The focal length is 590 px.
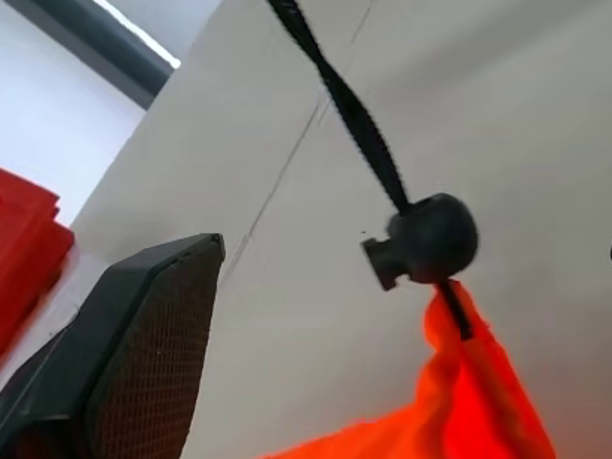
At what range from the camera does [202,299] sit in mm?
93

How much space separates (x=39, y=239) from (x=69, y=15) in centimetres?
72.9

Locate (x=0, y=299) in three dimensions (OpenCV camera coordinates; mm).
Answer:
(-160, 37, 327)

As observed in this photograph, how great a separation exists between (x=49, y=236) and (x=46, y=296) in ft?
0.109

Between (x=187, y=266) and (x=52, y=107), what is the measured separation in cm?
99.8

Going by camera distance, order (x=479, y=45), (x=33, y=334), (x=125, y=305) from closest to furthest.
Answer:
(x=125, y=305) → (x=479, y=45) → (x=33, y=334)

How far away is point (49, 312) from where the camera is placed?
33.5 centimetres

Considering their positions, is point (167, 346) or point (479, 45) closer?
point (167, 346)

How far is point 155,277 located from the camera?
0.077 m

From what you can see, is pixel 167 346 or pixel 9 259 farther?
pixel 9 259

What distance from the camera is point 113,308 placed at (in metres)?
0.070

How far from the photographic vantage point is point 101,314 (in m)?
0.070

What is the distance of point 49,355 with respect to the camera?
65mm

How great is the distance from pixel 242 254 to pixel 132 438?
25.6 cm

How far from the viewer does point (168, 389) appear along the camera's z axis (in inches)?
3.06

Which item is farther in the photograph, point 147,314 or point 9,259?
point 9,259

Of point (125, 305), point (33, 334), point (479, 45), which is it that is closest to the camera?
point (125, 305)

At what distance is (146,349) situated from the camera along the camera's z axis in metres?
0.071

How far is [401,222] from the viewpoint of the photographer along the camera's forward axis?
0.361ft

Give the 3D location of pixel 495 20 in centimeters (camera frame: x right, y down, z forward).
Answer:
(8.7, -9.7, 26.0)

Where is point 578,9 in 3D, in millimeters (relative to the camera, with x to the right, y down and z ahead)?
(108, -87, 220)
